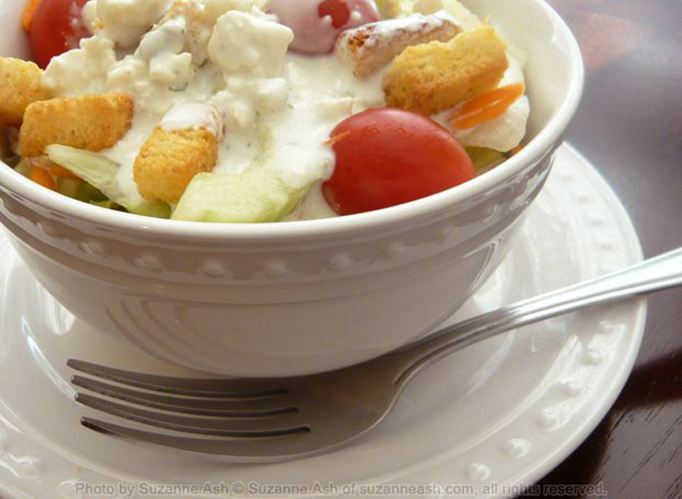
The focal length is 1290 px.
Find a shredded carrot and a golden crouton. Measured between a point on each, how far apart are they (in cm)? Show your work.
Shredded carrot: pixel (486, 106), depth ~ 26.7 cm
Golden crouton: pixel (446, 72), depth ~ 26.0 cm
Difference across the image ~ 1.1 cm
Depth difference = 26.7 - 26.0 = 0.7 cm
Total distance = sqrt(difference across the image**2 + depth difference**2) = sqrt(1.1**2 + 0.7**2) = 1.3 cm
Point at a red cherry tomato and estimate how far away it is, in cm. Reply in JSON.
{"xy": [391, 160], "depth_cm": 24.6}
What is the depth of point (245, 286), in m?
0.227
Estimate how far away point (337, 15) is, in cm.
27.6
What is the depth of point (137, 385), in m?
0.259
